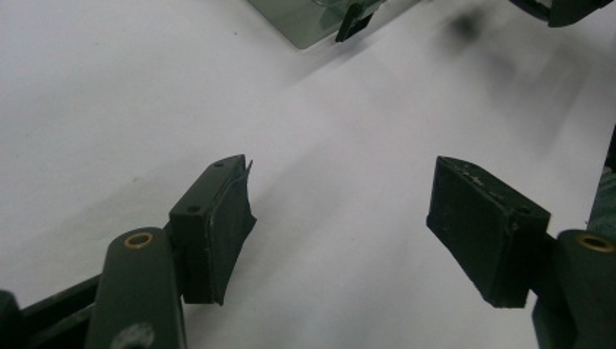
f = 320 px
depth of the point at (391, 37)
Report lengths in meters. 0.208 m.
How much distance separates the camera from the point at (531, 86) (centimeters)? 24.1 cm.
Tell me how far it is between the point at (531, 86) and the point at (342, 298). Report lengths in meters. 0.227 m.
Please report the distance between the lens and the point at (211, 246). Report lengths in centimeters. 7.0 cm.
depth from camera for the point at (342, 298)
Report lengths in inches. 5.1 in.
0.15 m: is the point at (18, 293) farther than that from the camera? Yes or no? No.
